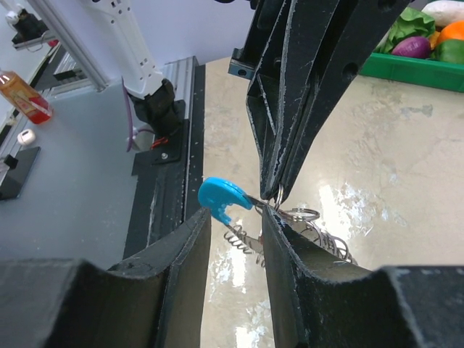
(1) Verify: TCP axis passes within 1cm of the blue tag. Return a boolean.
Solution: false
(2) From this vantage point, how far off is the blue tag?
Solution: 18.1cm
